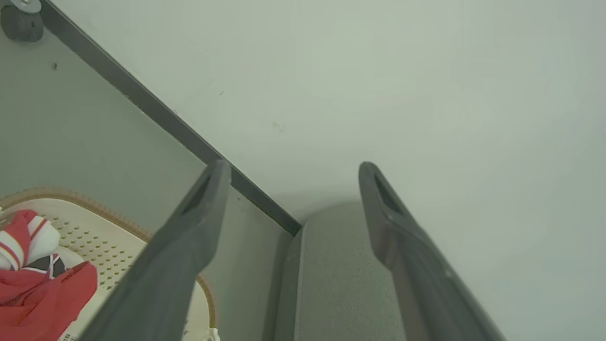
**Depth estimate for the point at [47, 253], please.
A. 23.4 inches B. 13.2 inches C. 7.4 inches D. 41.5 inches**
B

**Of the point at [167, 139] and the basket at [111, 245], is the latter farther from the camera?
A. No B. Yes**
A

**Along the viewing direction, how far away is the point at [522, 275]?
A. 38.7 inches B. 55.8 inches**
A

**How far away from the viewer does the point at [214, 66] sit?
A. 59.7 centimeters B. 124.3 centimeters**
A

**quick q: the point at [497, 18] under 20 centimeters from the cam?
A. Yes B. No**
B

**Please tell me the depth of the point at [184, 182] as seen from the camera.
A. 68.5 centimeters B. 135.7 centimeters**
A

